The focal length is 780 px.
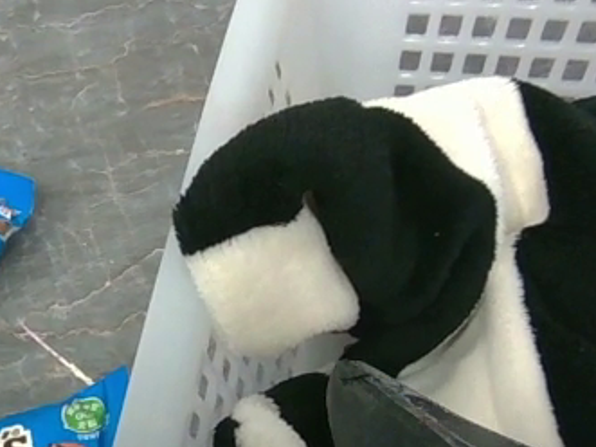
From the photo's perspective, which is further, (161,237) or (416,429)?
(161,237)

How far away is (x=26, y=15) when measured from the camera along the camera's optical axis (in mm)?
383

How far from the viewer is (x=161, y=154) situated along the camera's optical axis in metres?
0.34

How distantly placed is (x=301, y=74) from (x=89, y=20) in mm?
167

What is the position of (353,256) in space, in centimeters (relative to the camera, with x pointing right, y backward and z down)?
(1.3, -20.7, 0.9)

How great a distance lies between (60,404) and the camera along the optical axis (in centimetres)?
26.7

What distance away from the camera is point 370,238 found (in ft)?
0.67

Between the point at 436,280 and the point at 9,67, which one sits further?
the point at 9,67

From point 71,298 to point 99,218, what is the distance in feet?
0.13

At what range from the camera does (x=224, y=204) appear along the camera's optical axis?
187 millimetres

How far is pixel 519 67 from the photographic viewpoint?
0.28 meters

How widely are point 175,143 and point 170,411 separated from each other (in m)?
0.18

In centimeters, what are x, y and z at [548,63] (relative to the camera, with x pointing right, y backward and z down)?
(7.8, -28.3, -5.1)

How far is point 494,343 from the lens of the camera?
20.7cm

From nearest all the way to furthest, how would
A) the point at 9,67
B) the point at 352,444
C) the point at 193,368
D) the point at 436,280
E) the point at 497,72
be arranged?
the point at 352,444 < the point at 193,368 < the point at 436,280 < the point at 497,72 < the point at 9,67

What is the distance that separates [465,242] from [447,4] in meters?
0.09

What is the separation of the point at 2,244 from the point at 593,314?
0.21 metres

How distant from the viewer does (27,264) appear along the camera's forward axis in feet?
1.02

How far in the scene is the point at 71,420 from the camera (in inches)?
10.22

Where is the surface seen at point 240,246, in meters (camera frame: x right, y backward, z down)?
(-0.014, -0.187, 0.005)

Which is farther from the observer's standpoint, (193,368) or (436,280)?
(436,280)

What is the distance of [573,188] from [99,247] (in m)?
0.17

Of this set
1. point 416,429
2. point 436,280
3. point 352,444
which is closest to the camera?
point 416,429
